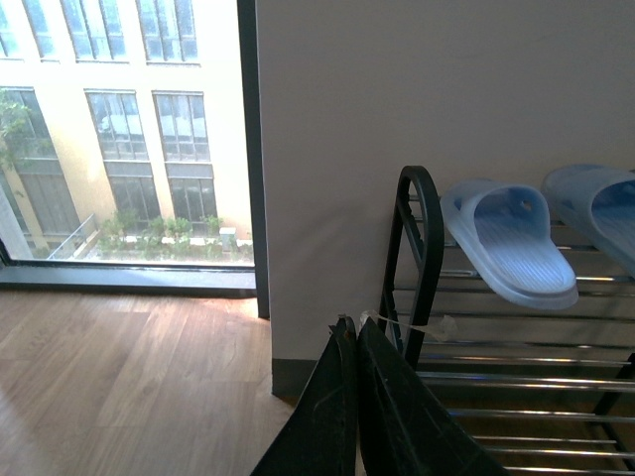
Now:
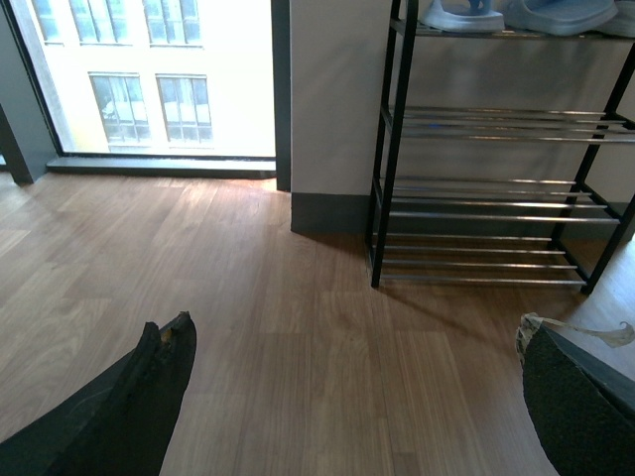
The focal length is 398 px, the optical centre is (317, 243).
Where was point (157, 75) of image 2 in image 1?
[153, 92]
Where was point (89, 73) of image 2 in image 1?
[85, 90]
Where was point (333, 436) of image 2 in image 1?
hidden
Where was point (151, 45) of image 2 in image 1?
[148, 62]
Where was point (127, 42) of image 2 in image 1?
[124, 59]
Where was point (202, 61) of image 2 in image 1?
[198, 78]
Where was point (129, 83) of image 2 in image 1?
[125, 99]
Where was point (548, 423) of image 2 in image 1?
on the gripper
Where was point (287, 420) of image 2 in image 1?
hidden
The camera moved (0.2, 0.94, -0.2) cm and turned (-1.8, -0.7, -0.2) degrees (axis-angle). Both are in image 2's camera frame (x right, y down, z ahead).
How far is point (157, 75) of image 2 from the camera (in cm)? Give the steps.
Same point in image 1: (153, 92)
Lens distortion: small
With the camera's turn undone = (153, 92) rotated by (1.8, 0.7, 0.2) degrees = (157, 78)
Shift in y = 78 - 75 = 3 px, too small to triangulate
Estimated depth ≈ 130.2 cm
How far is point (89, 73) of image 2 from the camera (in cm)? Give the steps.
Same point in image 1: (85, 90)
Lens distortion: small
With the camera's turn undone = (85, 90) rotated by (1.8, 0.7, 0.2) degrees = (89, 76)
Shift in y = 76 - 73 = 3 px, too small to triangulate
Estimated depth ≈ 130.4 cm
